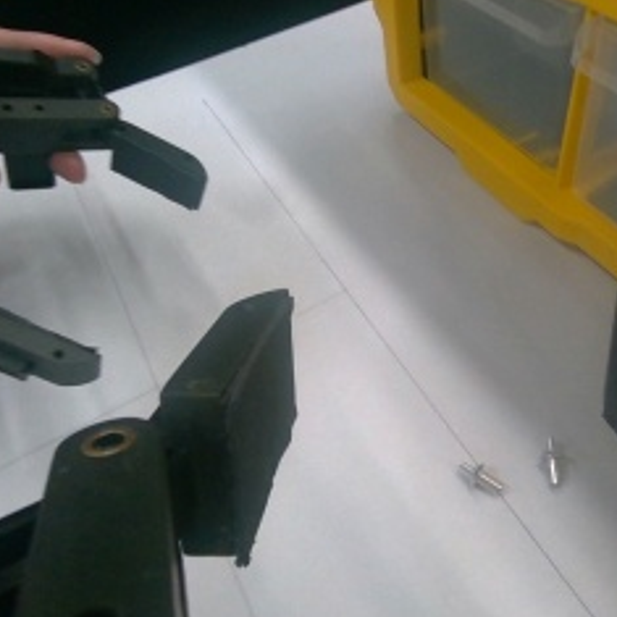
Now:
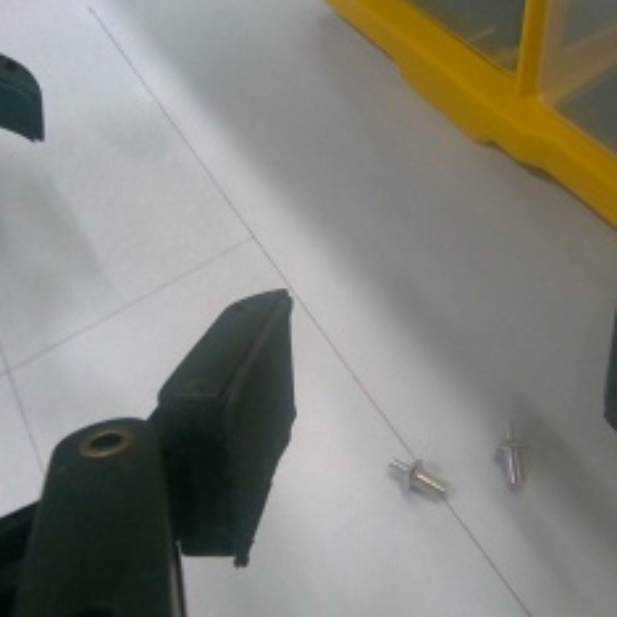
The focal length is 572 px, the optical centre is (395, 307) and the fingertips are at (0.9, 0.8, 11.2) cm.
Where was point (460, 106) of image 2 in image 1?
[510, 193]
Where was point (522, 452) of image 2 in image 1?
[561, 461]
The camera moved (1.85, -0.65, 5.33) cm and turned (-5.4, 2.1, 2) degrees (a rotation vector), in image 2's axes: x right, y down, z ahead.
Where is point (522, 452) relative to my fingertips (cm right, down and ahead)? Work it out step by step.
Match in image 1: (561, 461)
Lens distortion: small
With the camera's turn undone = (561, 461) rotated by (5.4, -2.1, -2) degrees = (540, 398)
Disparity in y = 398 - 452 = -54 px
Pixels from centre = 398 - 307 = 91 px
Depth = (focal length * move down - pixels from centre * move ahead) / disparity = (572 * (-0.65) - 91 * 5.33) / (-54) = (-371.8 - 485.03) / (-54) = -856.83 / (-54) = 15.9 cm
Right of the camera = (x - centre x) * depth / focal length = (522 - 395) * 15.9 / 572 = 3.5 cm
Down from the camera = (y - centre y) * depth / focal length = (452 - 307) * 15.9 / 572 = 4.0 cm
Offset = (right, down, depth) - fingertips = (3.5, 4.0, 15.9) - (0.9, 0.8, 11.2) = (2.6, 3.2, 4.7) cm
Is that point where the fingertips would close? no
